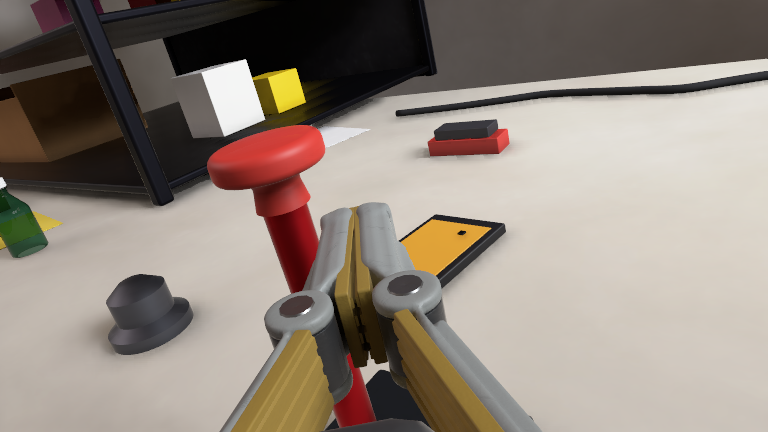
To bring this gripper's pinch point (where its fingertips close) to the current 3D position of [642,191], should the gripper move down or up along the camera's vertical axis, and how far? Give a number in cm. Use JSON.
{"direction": "up", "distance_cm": 4.2}

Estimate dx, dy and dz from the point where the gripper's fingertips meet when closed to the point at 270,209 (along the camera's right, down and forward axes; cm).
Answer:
(-3.5, -1.6, 1.9)

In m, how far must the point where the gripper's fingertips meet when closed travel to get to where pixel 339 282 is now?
0.039

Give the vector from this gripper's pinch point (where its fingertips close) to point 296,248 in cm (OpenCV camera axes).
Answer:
(-2.7, -0.1, 2.8)

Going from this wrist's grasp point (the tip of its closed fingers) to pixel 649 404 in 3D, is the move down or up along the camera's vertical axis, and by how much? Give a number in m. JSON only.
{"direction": "down", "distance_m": 0.106}

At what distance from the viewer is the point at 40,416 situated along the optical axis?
0.461 meters

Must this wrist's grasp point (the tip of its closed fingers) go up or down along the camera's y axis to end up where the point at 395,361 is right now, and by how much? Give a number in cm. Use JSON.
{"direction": "down", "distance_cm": 2.2}

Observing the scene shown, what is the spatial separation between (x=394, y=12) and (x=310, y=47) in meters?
0.431

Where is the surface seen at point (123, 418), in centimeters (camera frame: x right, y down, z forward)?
(-22.0, 17.1, 43.2)

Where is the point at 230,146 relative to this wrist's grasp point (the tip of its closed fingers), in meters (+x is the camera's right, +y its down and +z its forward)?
(-0.051, -0.040, 0.024)

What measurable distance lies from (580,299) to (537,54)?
98.25 inches

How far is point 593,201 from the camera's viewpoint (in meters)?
0.602

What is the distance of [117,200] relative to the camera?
1136 millimetres

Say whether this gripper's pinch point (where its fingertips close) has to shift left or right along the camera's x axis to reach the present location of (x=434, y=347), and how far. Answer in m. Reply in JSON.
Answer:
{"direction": "right", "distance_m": 0.018}

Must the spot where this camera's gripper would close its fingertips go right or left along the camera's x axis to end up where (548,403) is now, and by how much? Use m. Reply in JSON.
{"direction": "right", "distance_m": 0.118}

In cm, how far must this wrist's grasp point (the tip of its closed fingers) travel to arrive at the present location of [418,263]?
36.6

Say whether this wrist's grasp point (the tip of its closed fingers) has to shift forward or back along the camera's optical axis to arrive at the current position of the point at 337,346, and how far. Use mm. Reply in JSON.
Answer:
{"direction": "back", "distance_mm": 46}

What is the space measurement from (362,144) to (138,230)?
0.468m

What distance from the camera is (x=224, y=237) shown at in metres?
0.772

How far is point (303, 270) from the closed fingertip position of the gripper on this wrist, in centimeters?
4.1
